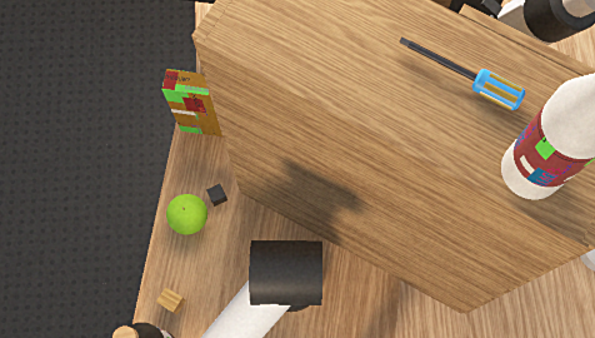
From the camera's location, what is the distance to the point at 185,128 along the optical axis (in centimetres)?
120.9

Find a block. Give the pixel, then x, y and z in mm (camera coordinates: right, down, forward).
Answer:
[171,301], at (-201, 212, 1091)

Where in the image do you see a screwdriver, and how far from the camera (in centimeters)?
[481,80], 64.6 centimeters

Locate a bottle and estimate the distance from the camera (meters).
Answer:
(581, 119), 0.485 meters

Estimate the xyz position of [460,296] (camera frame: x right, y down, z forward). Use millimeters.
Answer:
(250, 195, 1016)

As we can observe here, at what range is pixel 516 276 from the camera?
2.605 ft

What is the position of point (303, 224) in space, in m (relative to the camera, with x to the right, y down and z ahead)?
(0.010, 0.095, 1.151)

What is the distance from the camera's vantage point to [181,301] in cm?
110.1

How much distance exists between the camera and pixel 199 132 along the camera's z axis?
121.6 cm

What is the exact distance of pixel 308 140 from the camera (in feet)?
2.520

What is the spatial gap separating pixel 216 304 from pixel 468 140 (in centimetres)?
61.7

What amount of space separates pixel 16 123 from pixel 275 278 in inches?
54.19

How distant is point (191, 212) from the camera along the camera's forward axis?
111.5cm

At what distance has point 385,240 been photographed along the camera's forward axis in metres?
0.966

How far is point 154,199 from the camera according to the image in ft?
6.019
